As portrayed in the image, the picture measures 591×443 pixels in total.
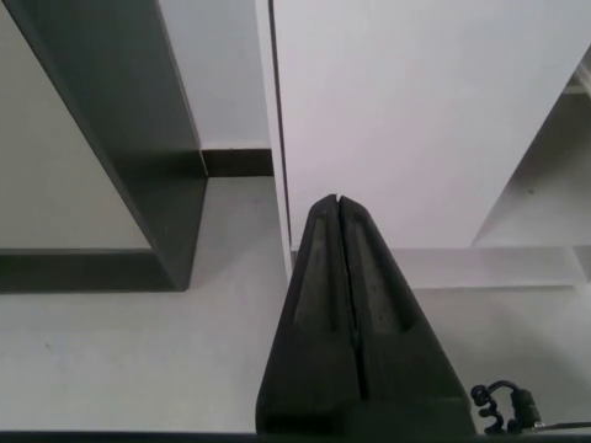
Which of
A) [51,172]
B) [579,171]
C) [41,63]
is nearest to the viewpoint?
[41,63]

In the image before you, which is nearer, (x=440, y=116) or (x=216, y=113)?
(x=440, y=116)

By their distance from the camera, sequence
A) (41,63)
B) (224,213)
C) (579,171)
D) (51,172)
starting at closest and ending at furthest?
(41,63) → (51,172) → (579,171) → (224,213)

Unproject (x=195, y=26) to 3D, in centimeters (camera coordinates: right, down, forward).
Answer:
(-13.9, -27.1, 56.4)

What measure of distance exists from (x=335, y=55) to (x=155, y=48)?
1.061 ft

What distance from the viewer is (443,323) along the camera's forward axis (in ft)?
1.975

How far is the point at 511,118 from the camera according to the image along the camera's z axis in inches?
13.86

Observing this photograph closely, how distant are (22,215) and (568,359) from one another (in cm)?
75.0

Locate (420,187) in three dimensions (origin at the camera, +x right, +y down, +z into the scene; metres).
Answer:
(0.134, -0.036, 0.429)

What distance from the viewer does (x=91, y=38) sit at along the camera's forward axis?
0.381 meters

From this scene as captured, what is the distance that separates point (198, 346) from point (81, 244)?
0.217 metres

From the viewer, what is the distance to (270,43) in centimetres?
30.9

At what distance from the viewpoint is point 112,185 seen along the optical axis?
0.438 m

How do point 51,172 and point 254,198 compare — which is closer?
point 51,172

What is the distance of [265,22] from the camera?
29.7 cm

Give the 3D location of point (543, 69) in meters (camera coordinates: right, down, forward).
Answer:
(0.196, -0.120, 0.313)

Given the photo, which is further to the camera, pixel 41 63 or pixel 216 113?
pixel 216 113

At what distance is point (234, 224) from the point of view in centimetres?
72.5

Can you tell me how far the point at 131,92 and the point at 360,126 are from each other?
0.269 metres

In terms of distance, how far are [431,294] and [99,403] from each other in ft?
1.676

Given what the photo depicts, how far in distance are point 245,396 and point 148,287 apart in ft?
0.761

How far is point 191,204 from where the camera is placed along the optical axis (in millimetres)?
683

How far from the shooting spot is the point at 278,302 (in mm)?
634
